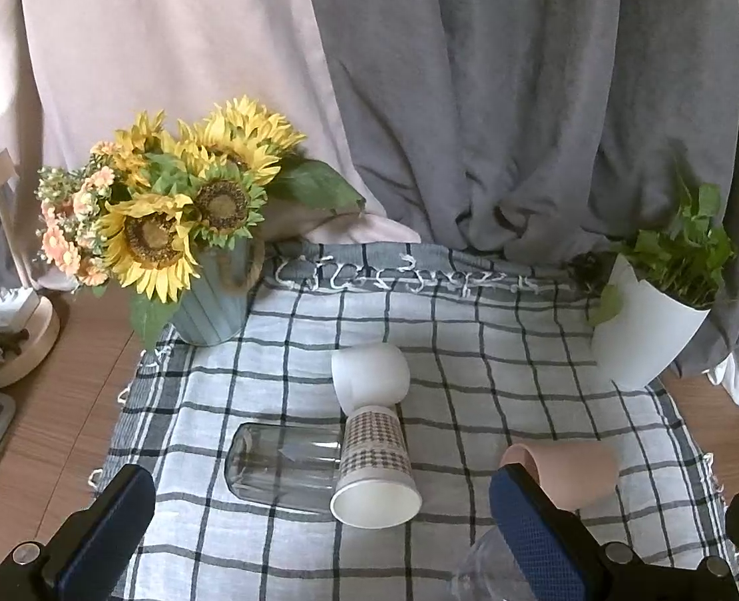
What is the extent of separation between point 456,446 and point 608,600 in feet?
1.150

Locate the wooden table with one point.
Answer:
(60, 406)

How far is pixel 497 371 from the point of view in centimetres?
46.1

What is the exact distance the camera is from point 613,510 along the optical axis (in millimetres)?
301

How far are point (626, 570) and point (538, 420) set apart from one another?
14.62 inches

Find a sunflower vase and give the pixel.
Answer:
(194,232)

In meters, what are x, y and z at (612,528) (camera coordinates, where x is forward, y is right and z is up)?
(0.287, 0.233, -0.198)

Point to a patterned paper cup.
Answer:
(375, 469)

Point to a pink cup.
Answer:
[570,474]

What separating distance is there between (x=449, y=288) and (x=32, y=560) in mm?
554

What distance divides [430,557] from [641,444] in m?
0.260

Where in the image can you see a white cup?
(370,374)

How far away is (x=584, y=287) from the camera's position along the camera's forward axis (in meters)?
0.547

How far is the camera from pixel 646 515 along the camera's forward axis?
0.946ft

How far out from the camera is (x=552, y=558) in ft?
0.235

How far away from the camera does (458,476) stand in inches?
14.11

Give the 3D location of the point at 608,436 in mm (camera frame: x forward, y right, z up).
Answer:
(369, 262, -136)

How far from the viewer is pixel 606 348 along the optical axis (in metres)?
0.436

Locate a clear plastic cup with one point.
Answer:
(490, 586)

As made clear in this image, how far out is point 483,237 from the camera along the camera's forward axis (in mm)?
523
